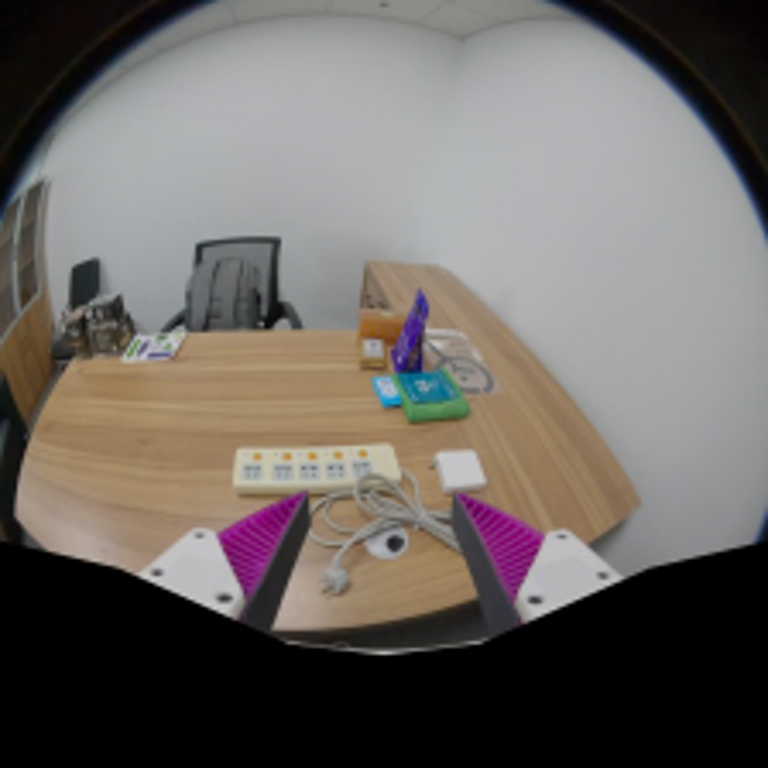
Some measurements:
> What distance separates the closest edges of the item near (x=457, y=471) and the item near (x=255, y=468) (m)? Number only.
0.076
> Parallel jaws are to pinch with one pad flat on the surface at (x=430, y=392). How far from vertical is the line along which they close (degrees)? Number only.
3
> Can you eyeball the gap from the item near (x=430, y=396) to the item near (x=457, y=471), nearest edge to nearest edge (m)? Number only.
0.099
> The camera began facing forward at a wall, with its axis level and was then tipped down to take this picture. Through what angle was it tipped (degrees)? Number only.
38
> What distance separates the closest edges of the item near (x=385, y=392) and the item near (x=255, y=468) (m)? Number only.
0.140
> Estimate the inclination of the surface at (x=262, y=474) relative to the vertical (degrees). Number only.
88
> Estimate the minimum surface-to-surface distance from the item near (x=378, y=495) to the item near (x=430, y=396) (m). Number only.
0.164
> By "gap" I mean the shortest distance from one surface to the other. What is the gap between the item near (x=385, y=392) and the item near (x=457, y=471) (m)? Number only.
0.150
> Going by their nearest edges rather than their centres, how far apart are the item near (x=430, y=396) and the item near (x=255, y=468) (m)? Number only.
0.118
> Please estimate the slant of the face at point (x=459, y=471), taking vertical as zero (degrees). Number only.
86
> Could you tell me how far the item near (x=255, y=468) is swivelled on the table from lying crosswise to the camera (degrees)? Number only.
11
